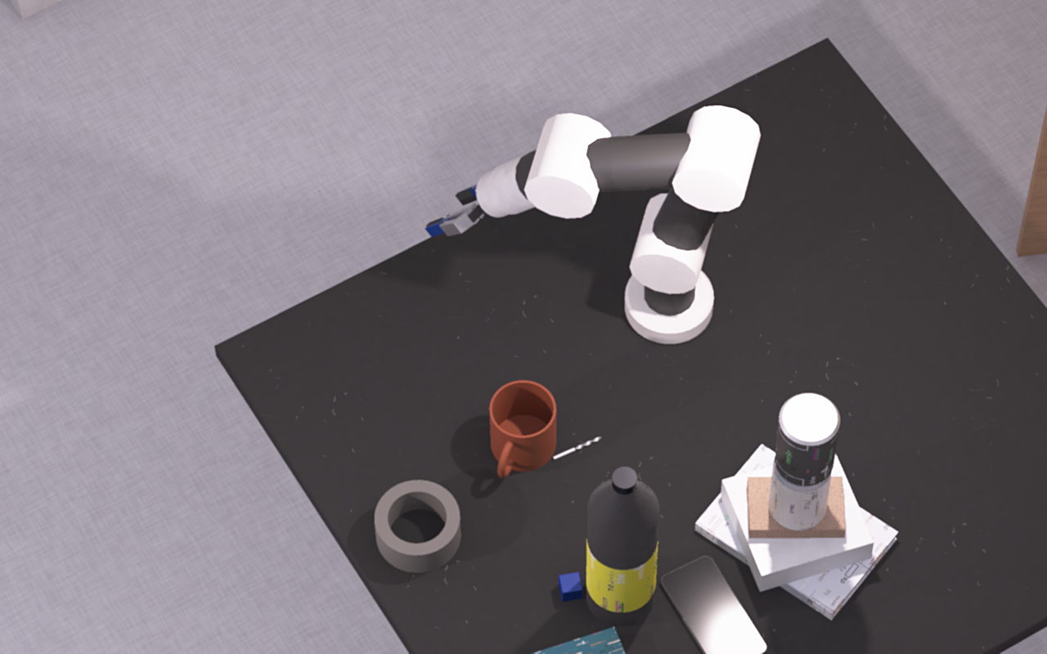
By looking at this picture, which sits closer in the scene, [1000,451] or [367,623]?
[1000,451]

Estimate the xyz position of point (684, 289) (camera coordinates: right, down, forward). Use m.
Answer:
(0.210, -0.049, 4.384)

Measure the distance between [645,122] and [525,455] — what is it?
1.31 meters

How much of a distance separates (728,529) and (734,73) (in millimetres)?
1454

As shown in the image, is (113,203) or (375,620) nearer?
(375,620)

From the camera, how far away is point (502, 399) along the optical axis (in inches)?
172.42

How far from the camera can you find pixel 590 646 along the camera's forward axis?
166.80 inches

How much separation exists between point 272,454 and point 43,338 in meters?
0.43

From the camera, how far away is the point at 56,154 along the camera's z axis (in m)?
5.53

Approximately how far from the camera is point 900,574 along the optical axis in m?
4.31

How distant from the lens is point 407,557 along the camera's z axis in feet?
14.05

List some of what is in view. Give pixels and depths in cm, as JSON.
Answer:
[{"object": "mug", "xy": [523, 427], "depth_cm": 442.5}, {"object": "phone", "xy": [712, 609], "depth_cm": 427.6}]

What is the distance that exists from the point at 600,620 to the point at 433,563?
0.743ft

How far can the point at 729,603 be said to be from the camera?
14.043ft

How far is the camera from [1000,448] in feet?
14.46

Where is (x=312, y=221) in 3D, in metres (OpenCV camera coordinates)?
(-0.344, -0.172, 5.454)

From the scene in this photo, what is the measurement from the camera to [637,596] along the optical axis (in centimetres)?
421.2

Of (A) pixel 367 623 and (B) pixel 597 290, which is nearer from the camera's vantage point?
(B) pixel 597 290
